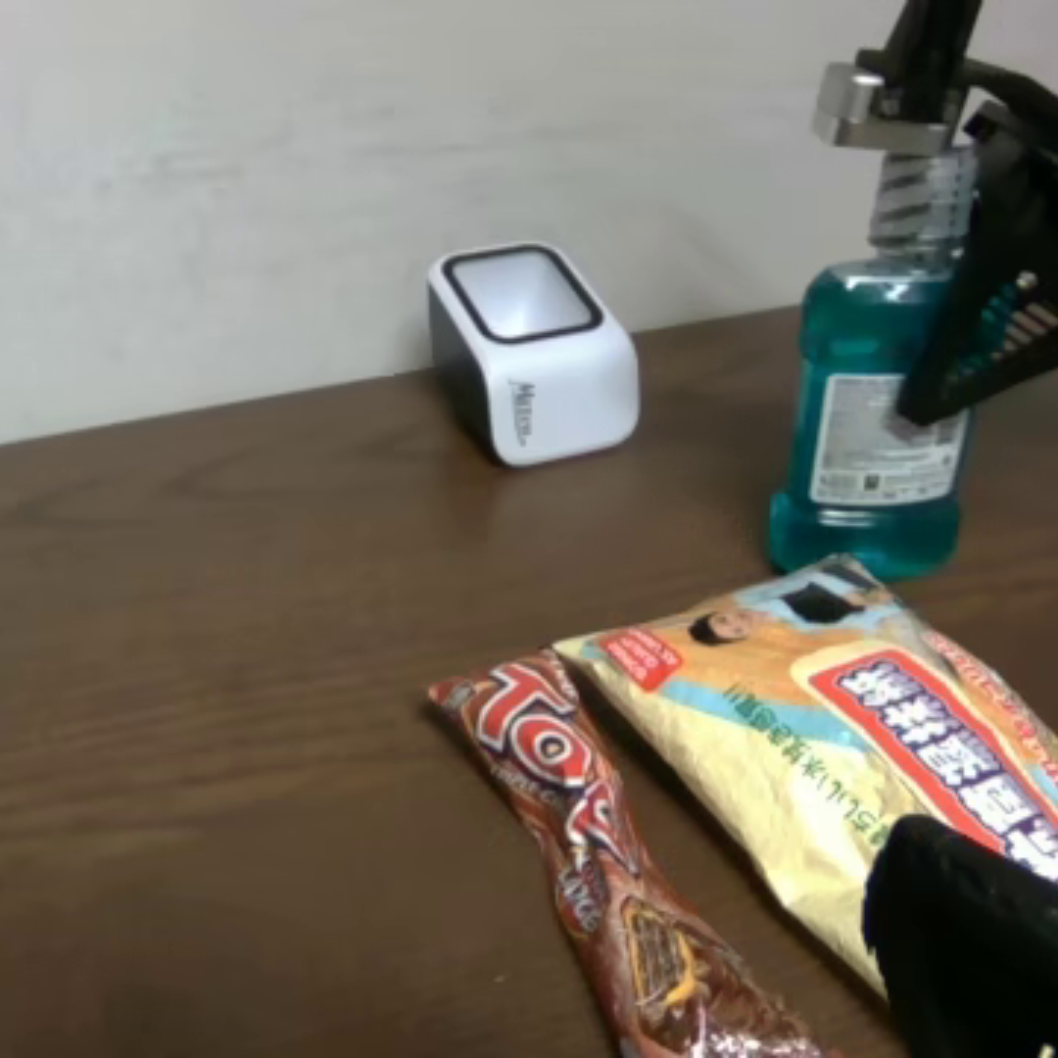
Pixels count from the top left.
A straight line from the bottle seen at (868,504) to the packet seen at (836,724) would be 14.6 centimeters long.
The picture puts the white barcode scanner at a depth of 49.5 centimeters.
The white barcode scanner has a width of 10.6 centimeters.
The picture puts the bottle at a depth of 39.4 centimeters.
The camera is separated from the packet seen at (836,724) by 28.2 centimeters.
